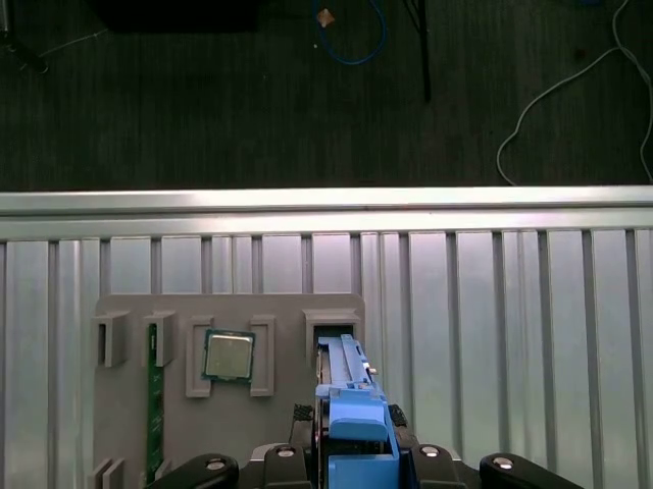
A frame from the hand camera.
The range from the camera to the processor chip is 12 inches.
